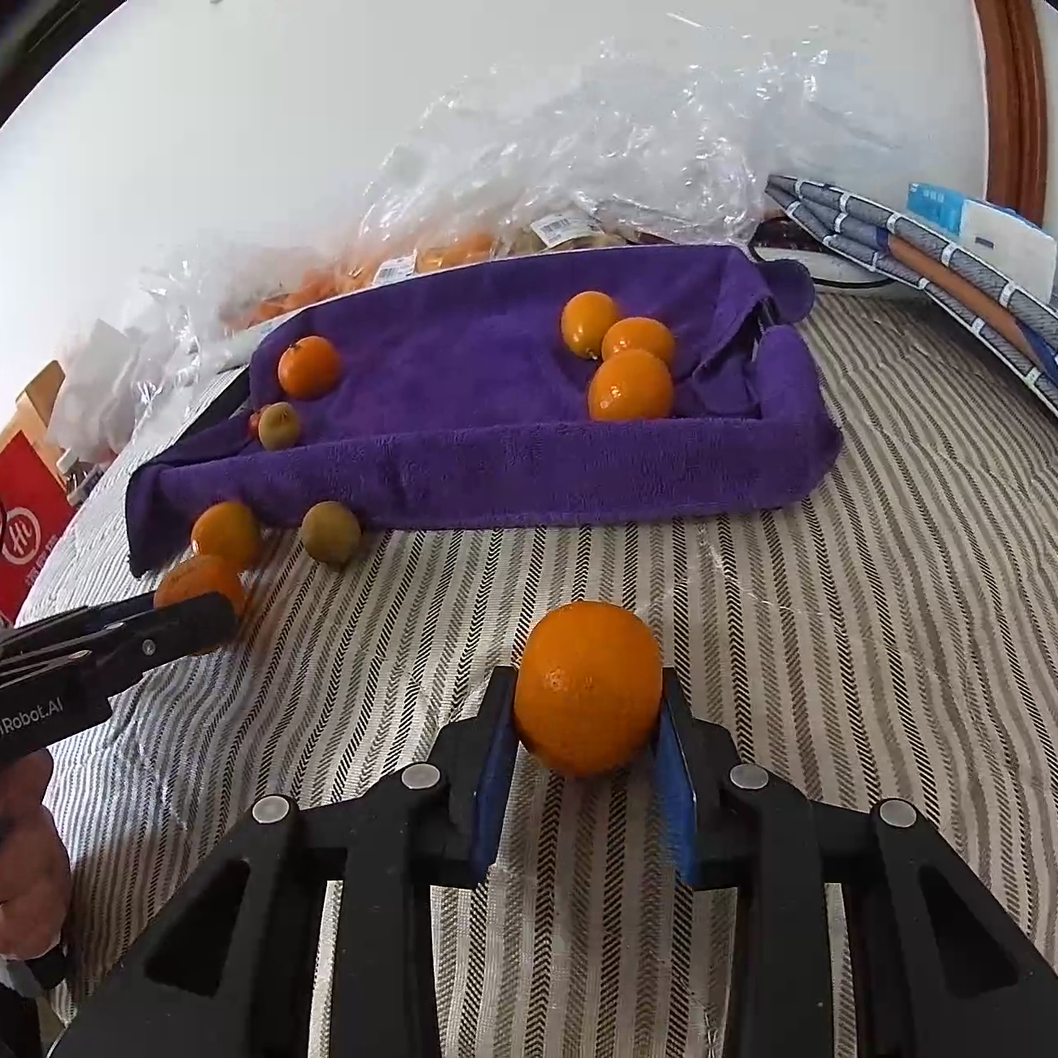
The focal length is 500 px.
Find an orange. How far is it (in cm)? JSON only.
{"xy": [585, 703], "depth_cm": 9.6}
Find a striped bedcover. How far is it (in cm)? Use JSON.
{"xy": [965, 630], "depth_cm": 12.2}
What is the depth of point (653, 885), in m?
0.096
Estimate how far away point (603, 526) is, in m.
0.174
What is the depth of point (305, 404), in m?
0.272
